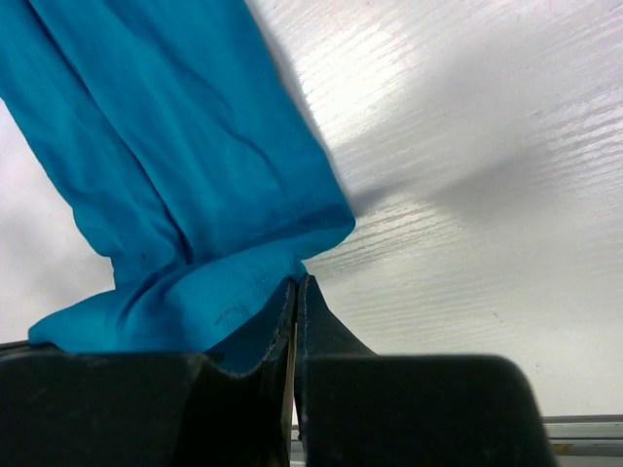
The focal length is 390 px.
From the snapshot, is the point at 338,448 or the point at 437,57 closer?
the point at 338,448

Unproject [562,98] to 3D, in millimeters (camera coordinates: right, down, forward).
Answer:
(91, -50, 138)

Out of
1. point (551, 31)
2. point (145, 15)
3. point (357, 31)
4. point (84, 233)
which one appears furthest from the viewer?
point (84, 233)

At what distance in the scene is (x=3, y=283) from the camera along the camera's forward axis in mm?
394

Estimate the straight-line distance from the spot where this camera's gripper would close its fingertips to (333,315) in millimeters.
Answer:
48

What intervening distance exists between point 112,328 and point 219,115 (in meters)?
0.139

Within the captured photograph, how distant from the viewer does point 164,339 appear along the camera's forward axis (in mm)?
212

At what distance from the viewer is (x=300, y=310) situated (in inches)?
4.20

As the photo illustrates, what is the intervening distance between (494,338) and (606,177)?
90mm

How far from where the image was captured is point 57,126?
0.243 metres

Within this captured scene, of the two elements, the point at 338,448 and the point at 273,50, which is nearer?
the point at 338,448

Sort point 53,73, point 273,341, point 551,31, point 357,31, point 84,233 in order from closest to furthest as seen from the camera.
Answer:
point 273,341 < point 551,31 < point 357,31 < point 53,73 < point 84,233

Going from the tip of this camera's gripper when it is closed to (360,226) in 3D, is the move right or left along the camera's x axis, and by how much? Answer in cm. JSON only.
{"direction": "right", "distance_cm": 2.9}

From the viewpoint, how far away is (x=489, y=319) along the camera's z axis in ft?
0.622

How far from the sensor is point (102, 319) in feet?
0.755

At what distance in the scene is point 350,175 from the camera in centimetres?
18.5

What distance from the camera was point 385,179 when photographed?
17.9cm

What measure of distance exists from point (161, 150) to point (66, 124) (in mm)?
74

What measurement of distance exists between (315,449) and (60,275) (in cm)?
38.4

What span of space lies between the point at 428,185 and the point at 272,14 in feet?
0.334

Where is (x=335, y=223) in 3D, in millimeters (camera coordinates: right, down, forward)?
(11, -6, 192)

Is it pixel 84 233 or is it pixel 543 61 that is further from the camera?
pixel 84 233

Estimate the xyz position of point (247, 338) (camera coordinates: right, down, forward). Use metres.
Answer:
(-0.015, 0.023, 0.087)

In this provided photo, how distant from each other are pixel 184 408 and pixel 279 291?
0.307 ft

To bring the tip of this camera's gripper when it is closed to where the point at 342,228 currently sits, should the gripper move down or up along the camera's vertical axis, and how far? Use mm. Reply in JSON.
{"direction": "up", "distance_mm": 23}

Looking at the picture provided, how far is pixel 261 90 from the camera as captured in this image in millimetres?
179

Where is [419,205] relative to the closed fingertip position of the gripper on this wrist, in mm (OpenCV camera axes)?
(54, -33, 29)
